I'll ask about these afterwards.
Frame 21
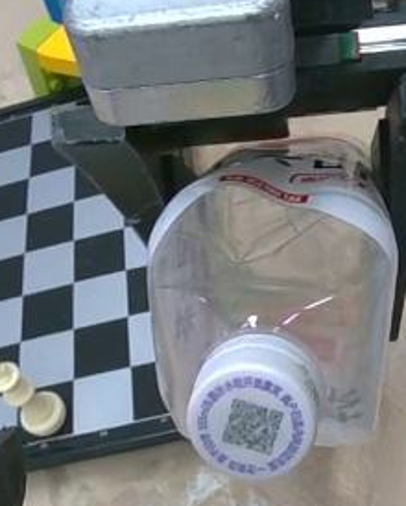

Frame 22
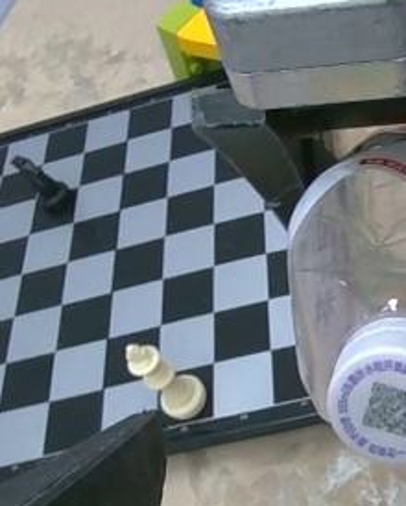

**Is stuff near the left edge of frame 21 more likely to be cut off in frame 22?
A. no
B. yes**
A

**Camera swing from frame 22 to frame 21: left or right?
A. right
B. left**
A

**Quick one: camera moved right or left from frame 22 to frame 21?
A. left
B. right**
B

